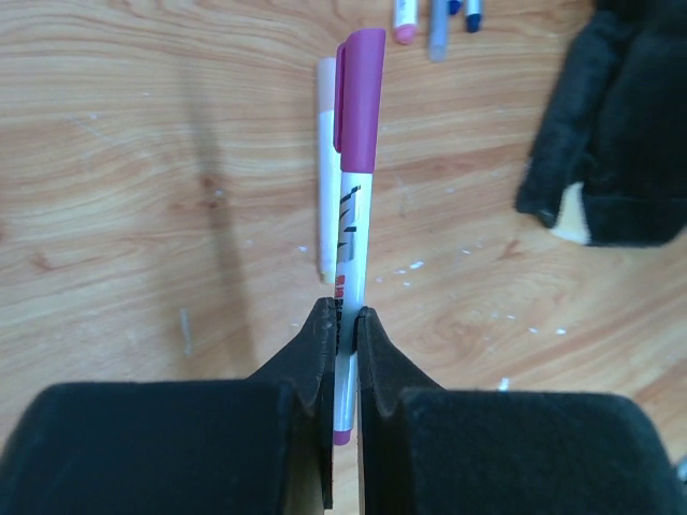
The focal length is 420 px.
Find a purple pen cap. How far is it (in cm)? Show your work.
Location: (361, 54)
Endpoints: (353, 172), (362, 30)
Size in the image = √((362 - 353)² + (172 - 30)²) = 142 px
Actual size ≈ 4.0 cm
Depth = focal length · actual size / size in the image = 420 · 4.0 / 142 = 11.8 cm
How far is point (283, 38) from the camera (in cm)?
22.8
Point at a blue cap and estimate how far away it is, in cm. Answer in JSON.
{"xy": [473, 20], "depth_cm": 27.4}
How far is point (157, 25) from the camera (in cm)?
20.3
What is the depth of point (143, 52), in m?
0.199
